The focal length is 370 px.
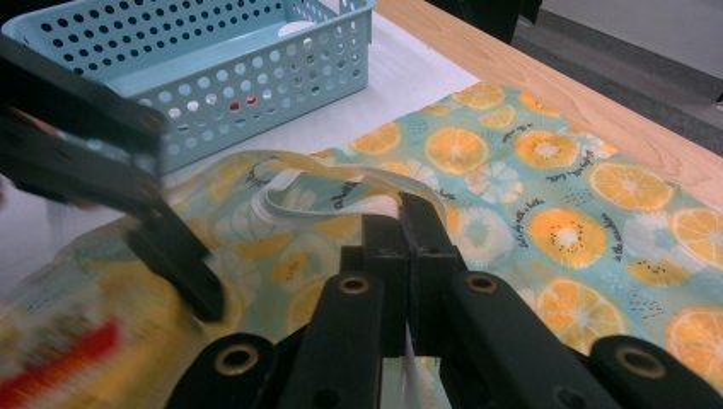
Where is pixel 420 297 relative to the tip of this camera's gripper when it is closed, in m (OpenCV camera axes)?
(0.004, 0.013, -0.035)

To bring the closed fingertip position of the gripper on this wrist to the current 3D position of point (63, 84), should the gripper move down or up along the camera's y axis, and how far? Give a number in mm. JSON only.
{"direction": "up", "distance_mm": 43}

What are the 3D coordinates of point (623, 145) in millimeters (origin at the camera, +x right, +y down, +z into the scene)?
(233, -52, 326)

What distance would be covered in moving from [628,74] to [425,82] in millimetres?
1412

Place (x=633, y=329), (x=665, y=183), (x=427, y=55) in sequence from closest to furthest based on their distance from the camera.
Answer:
1. (x=633, y=329)
2. (x=665, y=183)
3. (x=427, y=55)

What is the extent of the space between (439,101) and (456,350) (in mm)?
302

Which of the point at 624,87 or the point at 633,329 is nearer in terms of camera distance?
the point at 633,329

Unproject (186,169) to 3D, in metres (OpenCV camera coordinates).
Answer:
(-0.152, -0.030, 0.322)

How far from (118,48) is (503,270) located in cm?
45.0

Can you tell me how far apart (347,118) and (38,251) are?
26.9 centimetres

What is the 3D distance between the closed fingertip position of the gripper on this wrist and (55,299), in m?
0.11

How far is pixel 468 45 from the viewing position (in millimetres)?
448

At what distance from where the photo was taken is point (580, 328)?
0.21 meters

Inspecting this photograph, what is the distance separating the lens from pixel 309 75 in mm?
330

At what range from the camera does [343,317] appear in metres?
0.06

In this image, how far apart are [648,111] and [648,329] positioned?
1373 mm

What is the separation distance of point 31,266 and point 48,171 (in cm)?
23.8

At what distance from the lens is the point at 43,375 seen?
9.8 centimetres

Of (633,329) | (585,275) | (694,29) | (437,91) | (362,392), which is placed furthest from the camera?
(694,29)

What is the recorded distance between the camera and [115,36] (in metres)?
0.40

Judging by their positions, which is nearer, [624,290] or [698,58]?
[624,290]

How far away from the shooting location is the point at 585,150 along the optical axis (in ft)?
0.94

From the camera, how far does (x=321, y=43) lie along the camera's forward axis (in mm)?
308

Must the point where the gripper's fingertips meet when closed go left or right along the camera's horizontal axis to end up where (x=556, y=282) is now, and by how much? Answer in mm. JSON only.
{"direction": "right", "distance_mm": 112}

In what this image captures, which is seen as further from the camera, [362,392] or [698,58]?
[698,58]

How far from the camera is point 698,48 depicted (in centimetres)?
122.4

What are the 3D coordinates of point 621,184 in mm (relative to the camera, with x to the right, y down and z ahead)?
(185, -13, 261)
